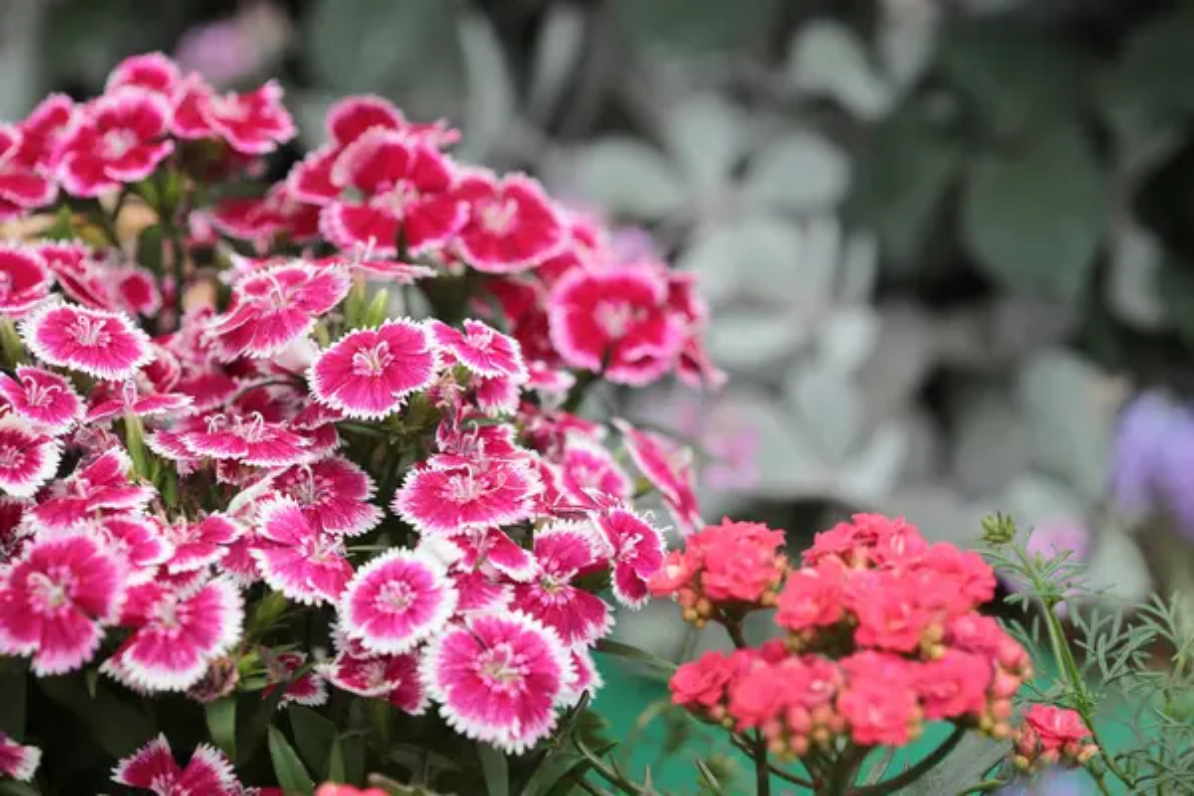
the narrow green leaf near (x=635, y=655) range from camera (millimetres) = 494
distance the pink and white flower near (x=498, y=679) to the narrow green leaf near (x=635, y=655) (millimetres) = 53
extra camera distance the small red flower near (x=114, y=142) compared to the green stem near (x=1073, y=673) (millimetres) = 93
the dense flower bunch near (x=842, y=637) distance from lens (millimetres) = 449
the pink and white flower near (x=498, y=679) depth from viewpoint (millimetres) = 451
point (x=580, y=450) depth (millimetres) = 561
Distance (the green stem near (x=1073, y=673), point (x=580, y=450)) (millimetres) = 148
